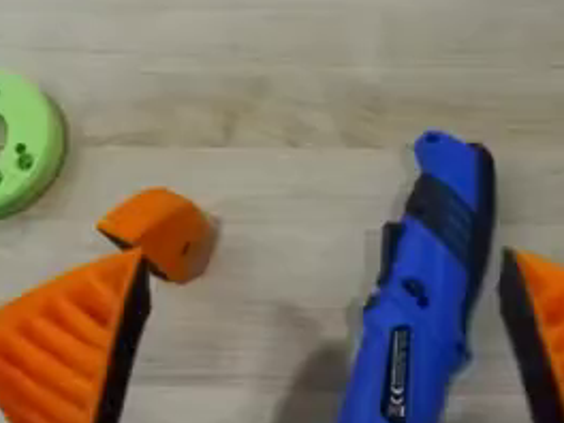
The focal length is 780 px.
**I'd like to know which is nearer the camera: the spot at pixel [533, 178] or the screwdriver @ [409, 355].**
screwdriver @ [409, 355]

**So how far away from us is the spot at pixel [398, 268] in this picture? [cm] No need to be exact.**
39

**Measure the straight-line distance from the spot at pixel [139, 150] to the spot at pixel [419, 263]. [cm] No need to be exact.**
18

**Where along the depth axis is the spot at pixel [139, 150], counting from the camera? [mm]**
466

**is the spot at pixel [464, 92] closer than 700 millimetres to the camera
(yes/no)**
yes

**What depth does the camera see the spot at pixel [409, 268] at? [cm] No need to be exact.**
39

